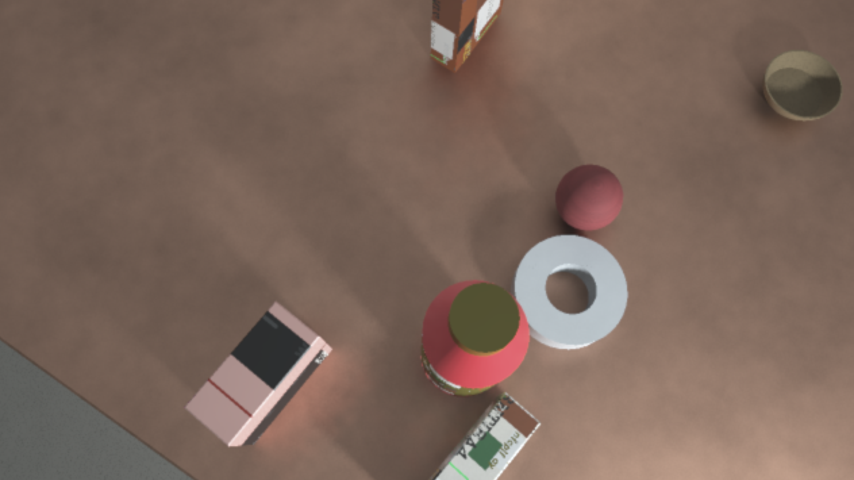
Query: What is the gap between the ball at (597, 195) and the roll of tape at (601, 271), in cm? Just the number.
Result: 0.5
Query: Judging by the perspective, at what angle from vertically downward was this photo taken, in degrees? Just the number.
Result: 17
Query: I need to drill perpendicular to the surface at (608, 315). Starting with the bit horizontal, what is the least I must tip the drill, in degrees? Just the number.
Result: 90
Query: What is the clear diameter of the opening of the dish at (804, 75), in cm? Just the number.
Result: 5.1
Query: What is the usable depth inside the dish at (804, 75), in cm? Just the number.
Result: 1.2
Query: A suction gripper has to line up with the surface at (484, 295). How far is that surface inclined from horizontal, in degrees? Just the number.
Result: 0
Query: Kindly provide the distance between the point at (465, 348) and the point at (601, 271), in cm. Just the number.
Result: 16.0
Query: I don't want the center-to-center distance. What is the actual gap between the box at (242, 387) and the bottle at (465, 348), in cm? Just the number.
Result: 5.6
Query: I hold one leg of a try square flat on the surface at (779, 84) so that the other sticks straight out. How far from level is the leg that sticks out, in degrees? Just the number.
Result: 90
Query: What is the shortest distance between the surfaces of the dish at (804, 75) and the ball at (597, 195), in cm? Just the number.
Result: 13.1
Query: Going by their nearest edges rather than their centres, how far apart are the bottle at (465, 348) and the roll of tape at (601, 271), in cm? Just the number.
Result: 1.6
